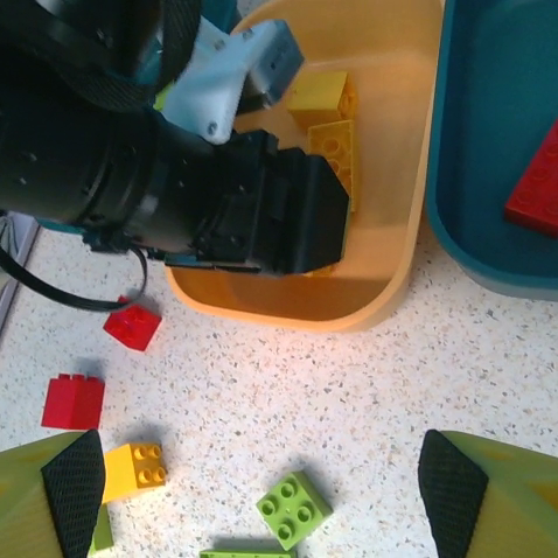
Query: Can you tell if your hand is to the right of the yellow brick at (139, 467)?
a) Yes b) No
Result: a
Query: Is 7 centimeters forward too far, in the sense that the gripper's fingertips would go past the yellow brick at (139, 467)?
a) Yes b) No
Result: b
